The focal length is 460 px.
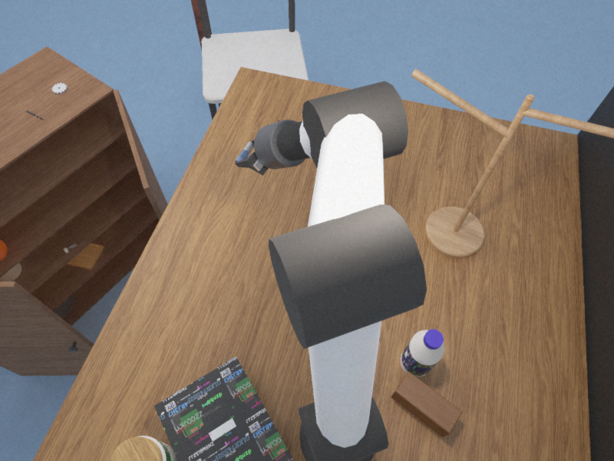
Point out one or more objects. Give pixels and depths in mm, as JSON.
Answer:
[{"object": "bottle", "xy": [423, 353], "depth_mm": 756}, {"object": "block", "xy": [427, 405], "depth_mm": 777}]

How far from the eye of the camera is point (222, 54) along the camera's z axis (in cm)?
199.0

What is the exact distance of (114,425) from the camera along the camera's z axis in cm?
79.7

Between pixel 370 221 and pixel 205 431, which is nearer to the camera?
pixel 370 221

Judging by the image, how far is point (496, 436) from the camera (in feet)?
2.614

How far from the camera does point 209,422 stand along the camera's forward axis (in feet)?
2.455

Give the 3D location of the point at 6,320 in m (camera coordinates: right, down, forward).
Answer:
(-0.803, 0.241, 1.222)

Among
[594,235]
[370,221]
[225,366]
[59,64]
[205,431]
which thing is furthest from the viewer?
[59,64]

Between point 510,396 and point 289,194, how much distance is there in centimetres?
60.7

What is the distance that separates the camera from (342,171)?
0.461m

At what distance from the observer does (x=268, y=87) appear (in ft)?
4.064

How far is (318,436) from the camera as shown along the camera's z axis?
64.9 cm

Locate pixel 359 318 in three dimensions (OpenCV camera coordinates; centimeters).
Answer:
(4.2, 7.1, 36.9)

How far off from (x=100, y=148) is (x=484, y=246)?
1185 millimetres

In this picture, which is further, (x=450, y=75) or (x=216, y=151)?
(x=450, y=75)

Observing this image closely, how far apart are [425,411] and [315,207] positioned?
50.1 centimetres

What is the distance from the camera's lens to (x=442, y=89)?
736 millimetres

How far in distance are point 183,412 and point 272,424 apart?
0.488 feet
